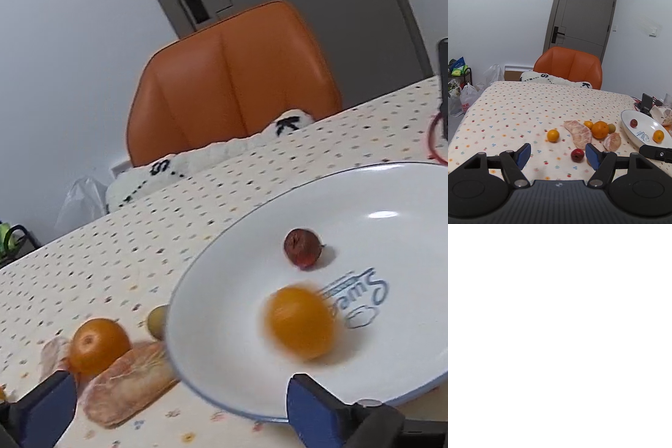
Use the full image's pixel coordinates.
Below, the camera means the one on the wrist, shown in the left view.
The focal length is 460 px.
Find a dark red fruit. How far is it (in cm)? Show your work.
Position in the image: (301, 249)
Opposite edges: (283, 243), (320, 254)
Span in the image = √((320 - 283)² + (254 - 243)²) = 39 px
Real span ≈ 2.5 cm
Distance from the camera = focal length × real span / span in the image = 460 × 2.5 / 39 = 29.5 cm
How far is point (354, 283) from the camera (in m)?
0.261
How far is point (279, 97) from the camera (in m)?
0.766
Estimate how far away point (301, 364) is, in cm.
23.3
